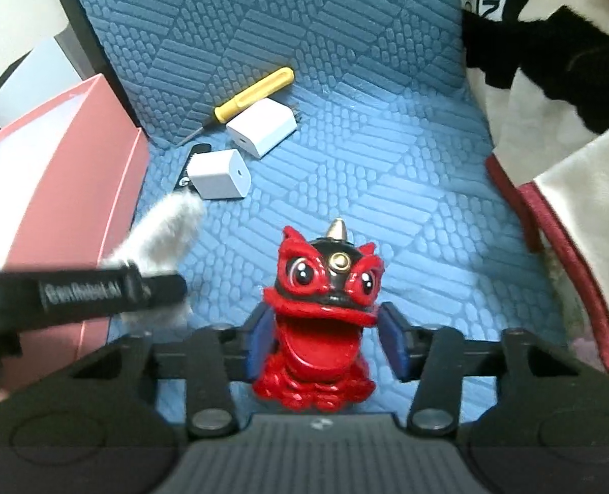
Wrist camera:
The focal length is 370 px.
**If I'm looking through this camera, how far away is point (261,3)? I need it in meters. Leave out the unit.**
0.289

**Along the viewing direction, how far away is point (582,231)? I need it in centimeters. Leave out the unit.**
15.1

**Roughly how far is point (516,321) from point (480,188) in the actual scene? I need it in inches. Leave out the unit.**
4.3

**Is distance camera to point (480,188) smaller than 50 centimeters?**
yes

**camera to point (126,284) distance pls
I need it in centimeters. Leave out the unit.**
15.5

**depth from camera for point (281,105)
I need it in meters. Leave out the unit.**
0.347

